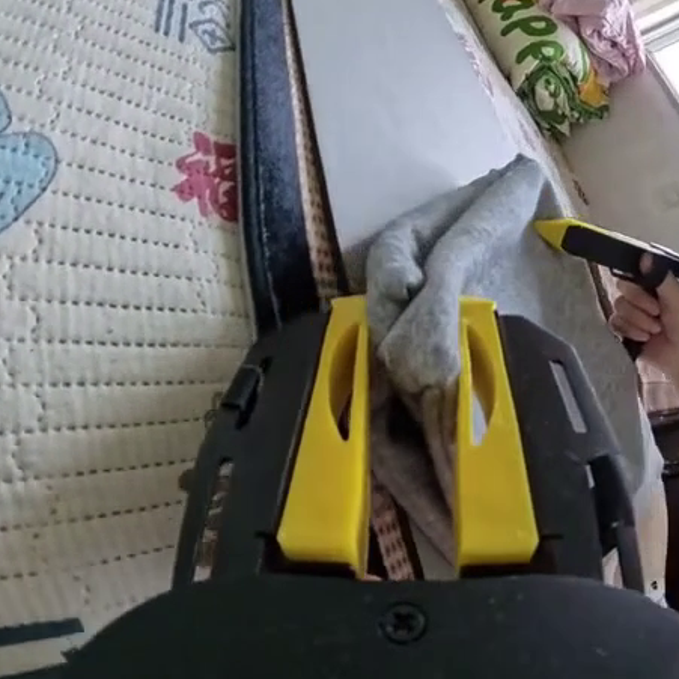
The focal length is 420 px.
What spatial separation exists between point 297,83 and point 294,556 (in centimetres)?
25.6

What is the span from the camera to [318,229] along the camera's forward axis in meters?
0.211

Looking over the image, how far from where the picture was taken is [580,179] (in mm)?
1436

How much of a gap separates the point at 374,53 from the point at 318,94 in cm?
13.1

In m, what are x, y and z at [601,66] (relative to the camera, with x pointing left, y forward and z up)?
(-0.943, 1.148, 1.004)

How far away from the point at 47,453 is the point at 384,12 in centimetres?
48.7

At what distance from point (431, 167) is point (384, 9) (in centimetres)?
23.9

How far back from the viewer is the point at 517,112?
37.33 inches

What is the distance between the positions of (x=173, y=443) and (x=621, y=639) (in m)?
0.136

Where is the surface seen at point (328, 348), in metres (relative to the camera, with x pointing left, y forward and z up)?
(0.003, 0.103, -0.002)

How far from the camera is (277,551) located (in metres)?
0.070

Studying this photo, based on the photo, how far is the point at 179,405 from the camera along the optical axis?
0.146m

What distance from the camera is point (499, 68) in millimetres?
1108

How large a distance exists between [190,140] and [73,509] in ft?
0.515

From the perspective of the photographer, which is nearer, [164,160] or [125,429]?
[125,429]

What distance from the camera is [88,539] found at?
0.108 metres

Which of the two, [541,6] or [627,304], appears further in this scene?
[541,6]

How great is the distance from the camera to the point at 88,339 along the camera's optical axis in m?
0.129

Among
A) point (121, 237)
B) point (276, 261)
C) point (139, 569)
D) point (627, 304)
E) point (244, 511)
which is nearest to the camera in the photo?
point (244, 511)

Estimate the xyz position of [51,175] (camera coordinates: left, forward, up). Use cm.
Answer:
(10.8, 13.0, 5.5)

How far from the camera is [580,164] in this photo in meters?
1.431

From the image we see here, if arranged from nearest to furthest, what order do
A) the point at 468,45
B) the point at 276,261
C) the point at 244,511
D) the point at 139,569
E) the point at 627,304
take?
1. the point at 244,511
2. the point at 139,569
3. the point at 276,261
4. the point at 627,304
5. the point at 468,45

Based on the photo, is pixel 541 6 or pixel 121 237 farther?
pixel 541 6
